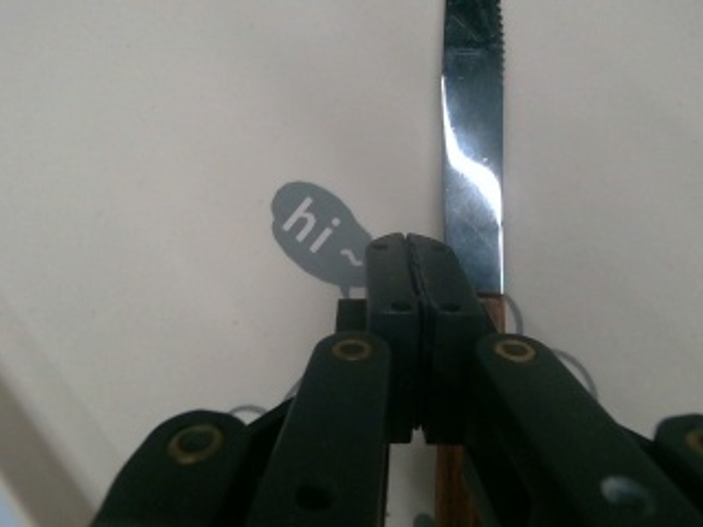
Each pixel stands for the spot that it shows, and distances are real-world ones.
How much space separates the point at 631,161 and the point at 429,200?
1.92 inches

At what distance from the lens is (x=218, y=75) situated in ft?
0.411

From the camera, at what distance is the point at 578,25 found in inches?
4.68

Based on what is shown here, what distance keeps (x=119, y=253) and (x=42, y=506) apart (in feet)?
0.186

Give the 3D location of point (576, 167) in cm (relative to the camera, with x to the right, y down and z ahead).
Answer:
(5.4, -2.3, 11.2)

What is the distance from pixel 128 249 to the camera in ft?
0.389

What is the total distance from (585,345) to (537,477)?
6.2 cm

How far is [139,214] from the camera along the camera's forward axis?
12.0 centimetres

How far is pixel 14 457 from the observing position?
0.105 m

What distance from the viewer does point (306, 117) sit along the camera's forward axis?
0.396 feet

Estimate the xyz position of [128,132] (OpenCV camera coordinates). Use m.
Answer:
(-0.057, -0.034, 0.125)

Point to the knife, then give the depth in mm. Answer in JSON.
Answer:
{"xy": [473, 165], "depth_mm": 114}

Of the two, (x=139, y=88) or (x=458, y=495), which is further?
(x=139, y=88)

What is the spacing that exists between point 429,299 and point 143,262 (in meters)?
0.075

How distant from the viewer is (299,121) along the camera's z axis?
0.121 metres

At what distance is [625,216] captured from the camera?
10.8 centimetres

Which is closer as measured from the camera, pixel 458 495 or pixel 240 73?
pixel 458 495
